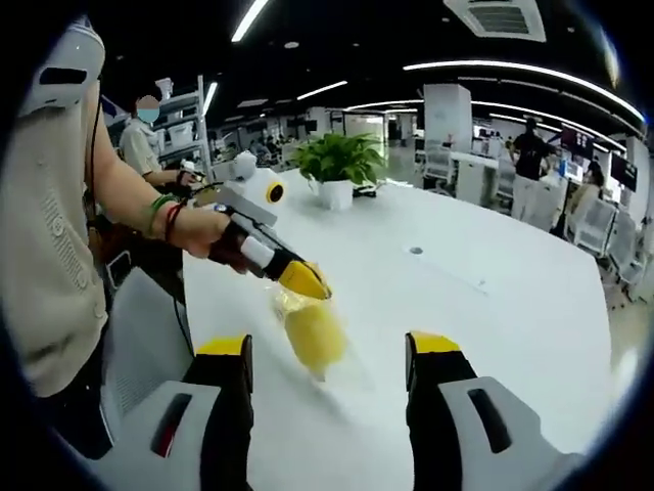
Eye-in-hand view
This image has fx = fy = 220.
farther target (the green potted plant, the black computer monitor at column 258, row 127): The black computer monitor.
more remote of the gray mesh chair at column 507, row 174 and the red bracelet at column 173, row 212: The gray mesh chair.
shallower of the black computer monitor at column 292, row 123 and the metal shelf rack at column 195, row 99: The metal shelf rack.
